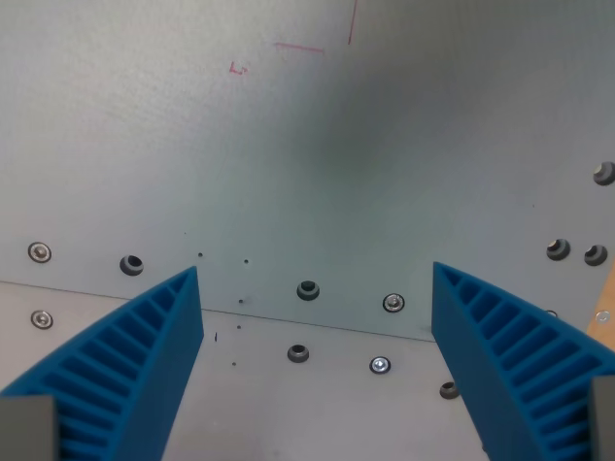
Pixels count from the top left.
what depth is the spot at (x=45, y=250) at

462 mm.

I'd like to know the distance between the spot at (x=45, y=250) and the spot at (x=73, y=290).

38 mm.

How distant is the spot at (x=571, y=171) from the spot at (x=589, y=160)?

14 mm.

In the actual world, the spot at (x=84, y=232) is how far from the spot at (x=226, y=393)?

181 mm.

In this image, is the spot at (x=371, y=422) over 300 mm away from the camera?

Yes.

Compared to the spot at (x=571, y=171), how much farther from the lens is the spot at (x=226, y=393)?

68 mm.

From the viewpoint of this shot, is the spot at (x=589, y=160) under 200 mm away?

No.

